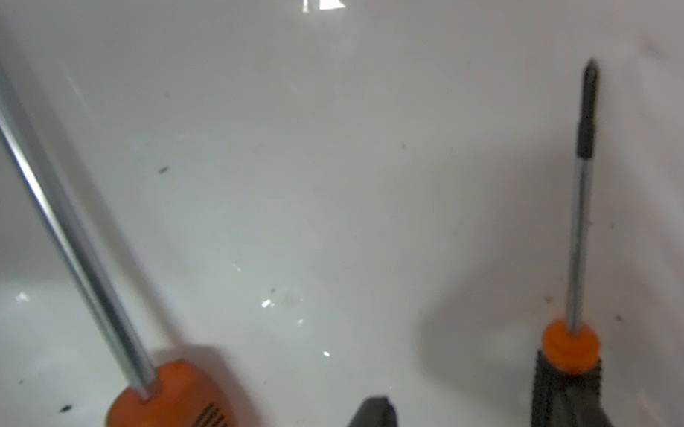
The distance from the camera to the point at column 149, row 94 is 100 mm.
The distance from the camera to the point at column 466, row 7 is 76 mm.
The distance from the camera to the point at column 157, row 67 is 97 mm.
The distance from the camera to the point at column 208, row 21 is 91 mm.
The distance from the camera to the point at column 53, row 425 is 142 mm.
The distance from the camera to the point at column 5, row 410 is 135 mm.
